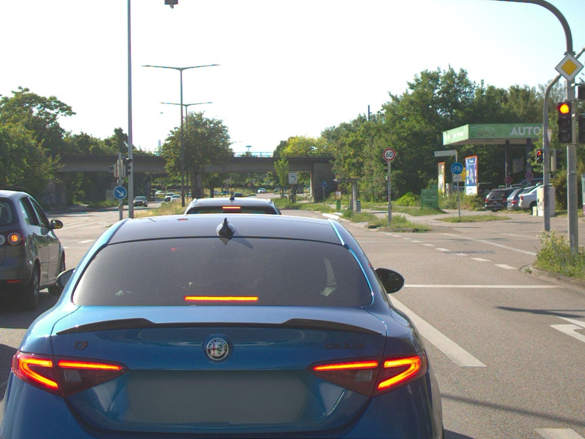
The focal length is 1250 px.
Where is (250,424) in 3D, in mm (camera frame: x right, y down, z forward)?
(-155, 747, 4592)

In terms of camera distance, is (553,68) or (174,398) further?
(553,68)

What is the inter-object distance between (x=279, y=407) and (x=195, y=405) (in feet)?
1.07

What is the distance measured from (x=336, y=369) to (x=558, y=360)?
7713 mm

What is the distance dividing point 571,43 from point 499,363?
14.4 m

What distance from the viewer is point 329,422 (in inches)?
181

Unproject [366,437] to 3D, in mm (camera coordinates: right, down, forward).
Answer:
(269, 790, 4573)

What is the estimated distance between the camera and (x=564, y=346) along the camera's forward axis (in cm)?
1316

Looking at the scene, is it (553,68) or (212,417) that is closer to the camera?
(212,417)

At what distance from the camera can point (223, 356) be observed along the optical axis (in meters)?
4.56

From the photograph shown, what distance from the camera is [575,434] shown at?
8.29 metres

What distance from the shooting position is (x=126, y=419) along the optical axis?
4.61 meters

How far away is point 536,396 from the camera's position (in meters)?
9.66

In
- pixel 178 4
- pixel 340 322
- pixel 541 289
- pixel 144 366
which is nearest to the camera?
pixel 144 366

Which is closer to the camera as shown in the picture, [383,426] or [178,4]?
[383,426]

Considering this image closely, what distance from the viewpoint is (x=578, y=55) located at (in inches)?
974

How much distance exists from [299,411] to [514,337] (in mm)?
9649

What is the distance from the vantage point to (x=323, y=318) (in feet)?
16.1

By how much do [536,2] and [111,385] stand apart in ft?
70.1

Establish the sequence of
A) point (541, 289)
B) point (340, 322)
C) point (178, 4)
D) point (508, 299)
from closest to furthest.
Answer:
point (340, 322) < point (508, 299) < point (541, 289) < point (178, 4)

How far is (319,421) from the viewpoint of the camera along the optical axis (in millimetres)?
4603

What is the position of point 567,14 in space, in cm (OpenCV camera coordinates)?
(541, -400, 2473)

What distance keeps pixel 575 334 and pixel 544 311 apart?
2.58m
